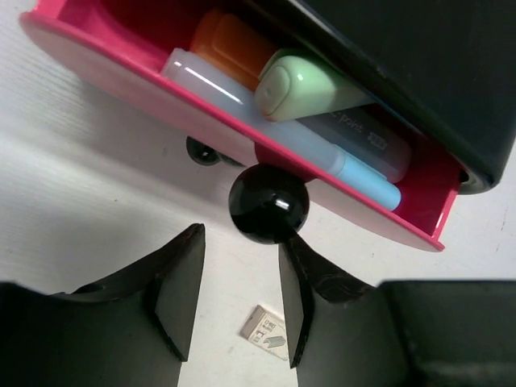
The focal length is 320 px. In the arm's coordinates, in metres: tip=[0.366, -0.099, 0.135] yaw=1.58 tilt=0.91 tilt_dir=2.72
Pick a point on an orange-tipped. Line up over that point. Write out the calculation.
Orange-tipped: pixel (229, 45)
Going straight down, the gripper lands at: (174, 205)
Gap right in the picture ≈ -0.016 m (measured parallel to the ground, though from here the point appears right of the landing spot)
Gap up in the picture ≈ 0.074 m
Picture right, in the arm's axes = (cos(yaw), sin(yaw)) = (cos(1.58), sin(1.58)) = (-0.009, 1.000)
Picture up, in the arm's axes = (-sin(yaw), cos(yaw)) = (-1.000, -0.009)
Move = gap right × picture right + gap up × picture up = -0.016 × (-0.009, 1.000) + 0.074 × (-1.000, -0.009) = (-0.074, -0.017) m
New position = tip + move = (0.366, -0.099) + (-0.074, -0.017) = (0.292, -0.116) m
Distance to move = √((-0.074)² + (-0.017)²) = 0.076 m
Lined up before moving (within 0.02 m)? 0.076 ≥ 0.02, so no
